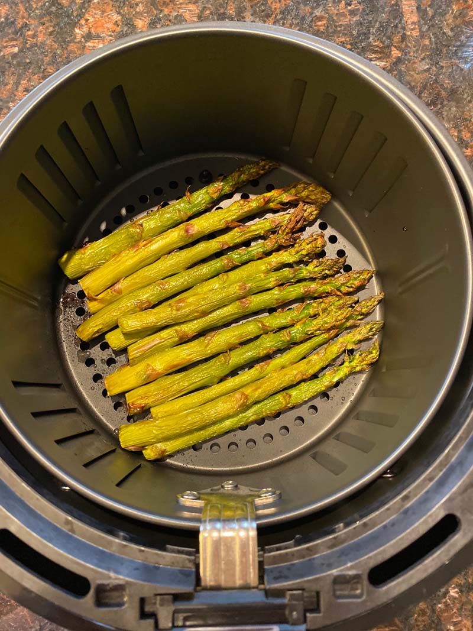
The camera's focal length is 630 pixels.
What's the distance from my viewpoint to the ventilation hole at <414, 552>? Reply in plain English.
Approximately 27.7 centimeters.

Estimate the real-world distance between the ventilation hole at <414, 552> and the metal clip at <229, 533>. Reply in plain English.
It comes to 8.4 centimeters.

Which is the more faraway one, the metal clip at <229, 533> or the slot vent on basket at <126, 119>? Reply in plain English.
Farther: the slot vent on basket

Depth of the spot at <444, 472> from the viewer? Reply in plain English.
27.3 centimeters.

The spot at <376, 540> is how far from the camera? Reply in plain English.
26.9 centimeters or so.

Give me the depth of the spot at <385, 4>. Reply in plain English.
Roughly 39.3 centimeters from the viewpoint.

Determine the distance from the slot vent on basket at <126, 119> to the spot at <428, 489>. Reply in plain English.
Somewhere around 25.5 centimeters.

